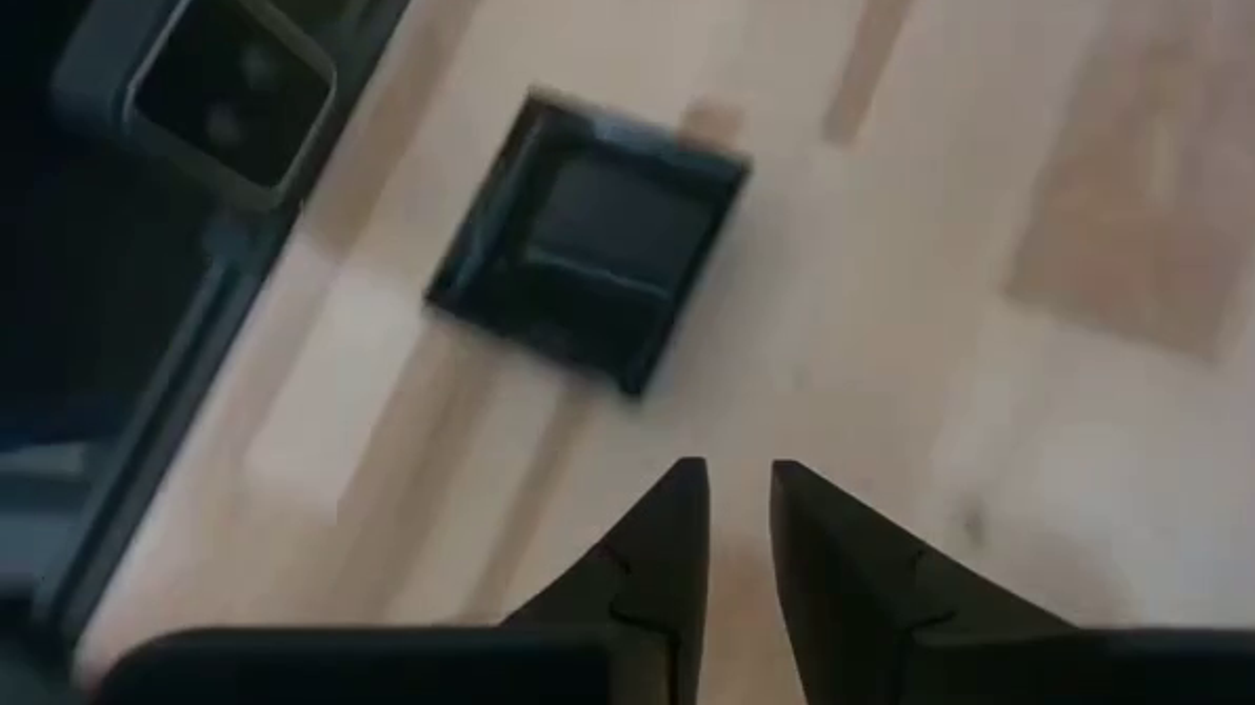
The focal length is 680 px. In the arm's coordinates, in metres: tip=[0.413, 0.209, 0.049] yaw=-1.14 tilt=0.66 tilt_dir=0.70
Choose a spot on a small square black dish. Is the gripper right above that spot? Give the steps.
Small square black dish: pixel (605, 196)
Spot straight below the gripper: (765, 507)
Gap right in the image: about -0.038 m
Gap up in the image: about 0.078 m
Image right, in the arm's axes = (cos(yaw), sin(yaw)) = (cos(-1.14), sin(-1.14)) = (0.418, -0.909)
Image up, in the arm's axes = (-sin(yaw), cos(yaw)) = (0.909, 0.418)
Move = gap right * image right + gap up * image up = -0.038 * (0.418, -0.909) + 0.078 * (0.909, 0.418) = (0.055, 0.067) m
Target = tip + move = (0.413, 0.209) + (0.055, 0.067) = (0.468, 0.276) m
Distance to move = sqrt(0.055^2 + 0.067^2) = 0.087 m
Lined up (within 0.02 m)? 0.087 >= 0.02, so no
